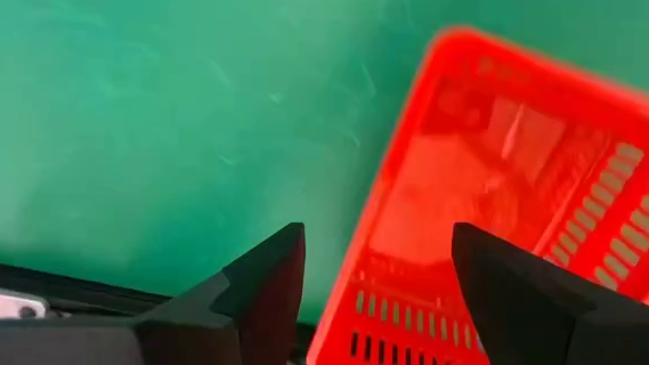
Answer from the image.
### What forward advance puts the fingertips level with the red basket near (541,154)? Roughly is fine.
7 cm

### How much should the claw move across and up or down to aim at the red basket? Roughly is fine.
8 cm to the right, then 1 cm up

